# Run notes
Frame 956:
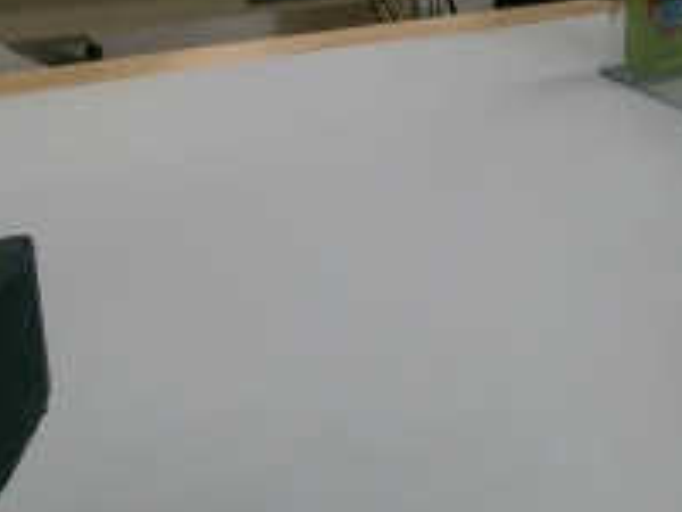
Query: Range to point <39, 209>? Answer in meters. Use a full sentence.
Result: The z-distance from the camera to point <39, 209> is 0.292 m.
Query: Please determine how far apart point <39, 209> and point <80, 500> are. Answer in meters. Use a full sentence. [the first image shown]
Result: The distance separating point <39, 209> and point <80, 500> is roughly 0.148 m.
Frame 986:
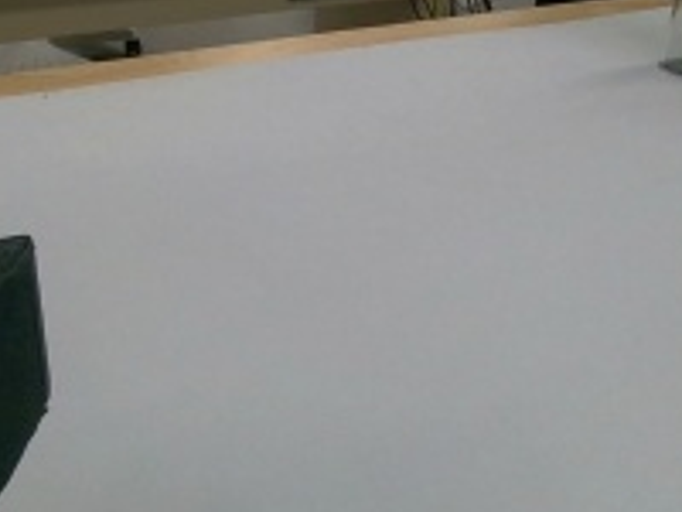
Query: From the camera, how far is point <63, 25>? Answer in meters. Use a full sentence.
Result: Relative to the camera, point <63, 25> sits at a depth of 1.376 m.
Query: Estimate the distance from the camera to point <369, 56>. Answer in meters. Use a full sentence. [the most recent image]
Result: The range from the camera to point <369, 56> is 0.477 m.
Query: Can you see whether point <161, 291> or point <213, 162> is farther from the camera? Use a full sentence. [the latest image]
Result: Of the pair point <161, 291> and point <213, 162>, the one farther out is point <213, 162>.
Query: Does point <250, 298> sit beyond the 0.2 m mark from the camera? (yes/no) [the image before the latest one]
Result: yes
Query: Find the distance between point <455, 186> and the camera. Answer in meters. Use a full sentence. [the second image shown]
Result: The camera depth at point <455, 186> is 0.333 m.
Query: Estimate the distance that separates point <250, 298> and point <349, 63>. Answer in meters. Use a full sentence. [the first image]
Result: From point <250, 298> to point <349, 63> it is 0.250 m.
